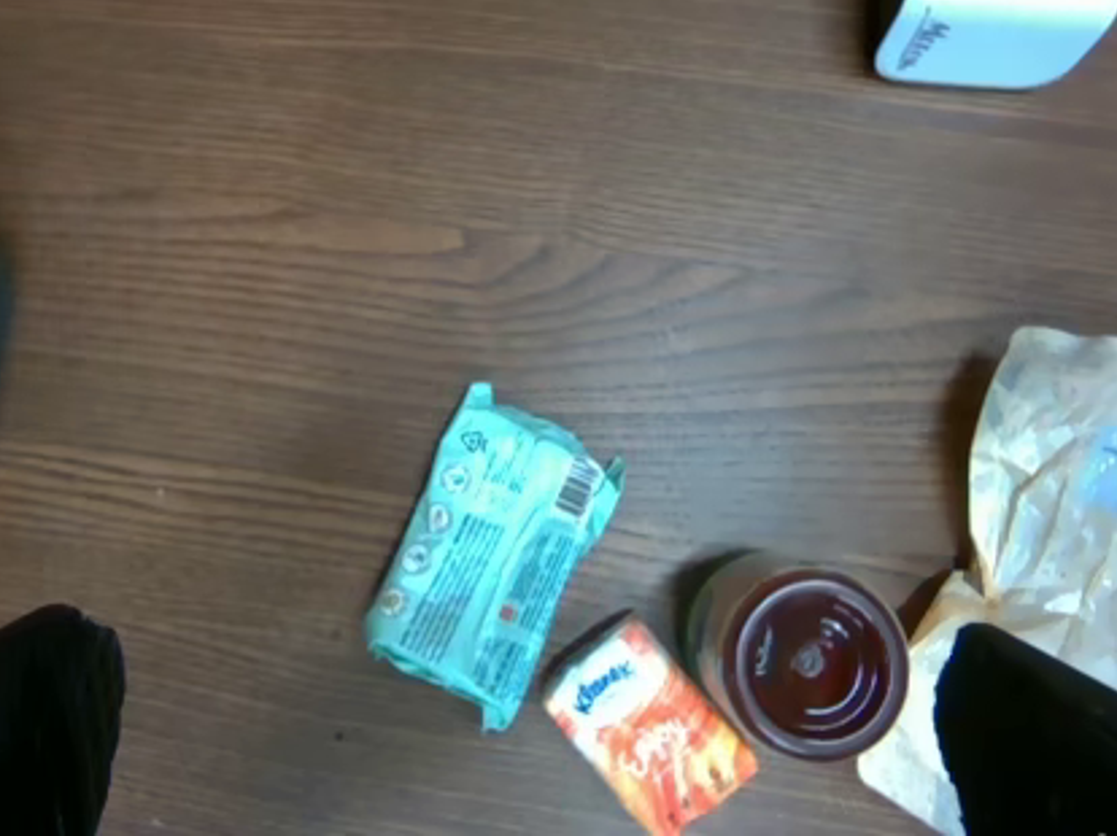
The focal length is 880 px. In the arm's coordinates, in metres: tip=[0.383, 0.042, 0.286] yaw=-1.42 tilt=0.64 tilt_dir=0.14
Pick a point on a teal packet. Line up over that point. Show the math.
Teal packet: pixel (513, 508)
Spot straight below the gripper: (512, 555)
Error right in the picture ≈ 0.001 m
Error up in the picture ≈ 0.019 m
Picture right, in the arm's axes = (cos(yaw), sin(yaw)) = (cos(-1.42), sin(-1.42)) = (0.150, -0.989)
Picture up, in the arm's axes = (-sin(yaw), cos(yaw)) = (0.989, 0.150)
Move = error right × picture right + error up × picture up = 0.001 × (0.150, -0.989) + 0.019 × (0.989, 0.150) = (0.019, 0.002) m
Target = tip + move = (0.383, 0.042) + (0.019, 0.002) = (0.402, 0.044) m
Distance to move = √(0.019² + 0.002²) = 0.019 m
Lined up already (within 0.02 m)? 0.019 < 0.02, so yes
